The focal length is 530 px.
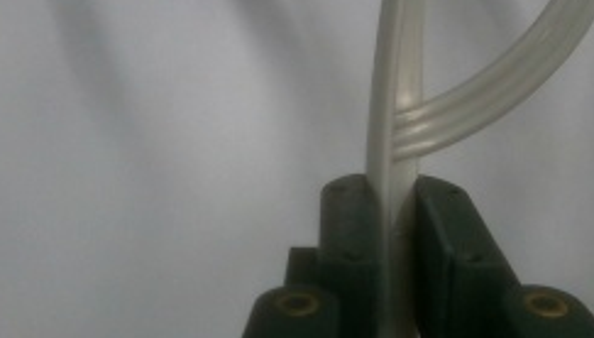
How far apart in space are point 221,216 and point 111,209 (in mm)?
32

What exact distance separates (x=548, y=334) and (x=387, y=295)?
0.031 m

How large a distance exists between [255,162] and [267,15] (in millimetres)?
46

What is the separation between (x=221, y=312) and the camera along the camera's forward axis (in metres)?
0.148

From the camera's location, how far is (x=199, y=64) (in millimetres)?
164

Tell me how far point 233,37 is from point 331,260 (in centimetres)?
10.7

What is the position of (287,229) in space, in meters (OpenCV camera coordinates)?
(-0.002, 0.017, 0.152)

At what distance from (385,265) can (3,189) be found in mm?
123

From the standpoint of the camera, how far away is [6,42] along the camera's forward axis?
170 mm

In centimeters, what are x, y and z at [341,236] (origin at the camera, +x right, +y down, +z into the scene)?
(0.7, 1.0, 8.2)

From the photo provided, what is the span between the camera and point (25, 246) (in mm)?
156

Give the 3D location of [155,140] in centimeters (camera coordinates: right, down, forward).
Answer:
(-4.1, -0.8, 16.0)

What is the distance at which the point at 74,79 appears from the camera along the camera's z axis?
0.166 m

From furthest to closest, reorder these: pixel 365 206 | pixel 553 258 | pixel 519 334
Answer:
pixel 553 258 > pixel 365 206 > pixel 519 334

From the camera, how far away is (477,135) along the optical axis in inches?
6.04

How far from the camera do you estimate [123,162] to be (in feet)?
0.523

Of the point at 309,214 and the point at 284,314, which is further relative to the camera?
the point at 309,214

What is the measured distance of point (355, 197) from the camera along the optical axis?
0.093 metres

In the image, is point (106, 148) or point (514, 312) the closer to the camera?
point (514, 312)

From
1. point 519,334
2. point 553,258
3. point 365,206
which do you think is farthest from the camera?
point 553,258

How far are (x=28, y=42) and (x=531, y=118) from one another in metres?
0.154

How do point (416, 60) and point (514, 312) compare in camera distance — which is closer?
point (514, 312)

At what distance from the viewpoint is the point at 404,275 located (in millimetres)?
89
